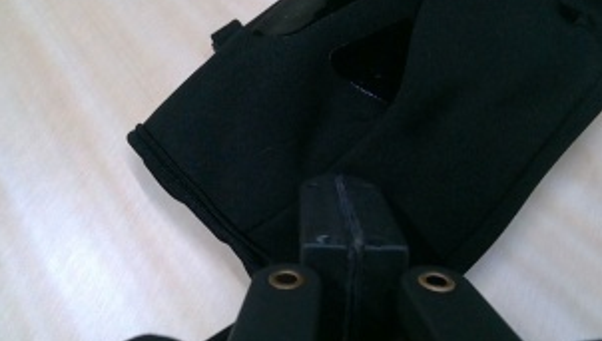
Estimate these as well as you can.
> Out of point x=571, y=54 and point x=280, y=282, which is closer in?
Looks like point x=280, y=282.
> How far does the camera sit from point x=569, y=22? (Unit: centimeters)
Maybe 12.0 cm.
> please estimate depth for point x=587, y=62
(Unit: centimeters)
11.1 cm or so.
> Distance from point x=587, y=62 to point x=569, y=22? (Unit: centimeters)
Roughly 1.5 cm.
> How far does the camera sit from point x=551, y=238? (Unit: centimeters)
Approximately 11.4 cm.
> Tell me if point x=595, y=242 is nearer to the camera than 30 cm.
Yes
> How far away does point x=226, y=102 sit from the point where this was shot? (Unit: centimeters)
Point x=226, y=102 sits about 11.4 cm away.
